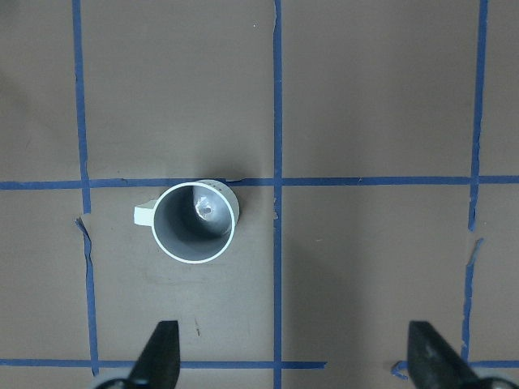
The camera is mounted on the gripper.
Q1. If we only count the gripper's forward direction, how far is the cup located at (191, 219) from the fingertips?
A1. 30.9 cm

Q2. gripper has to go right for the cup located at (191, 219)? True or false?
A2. false

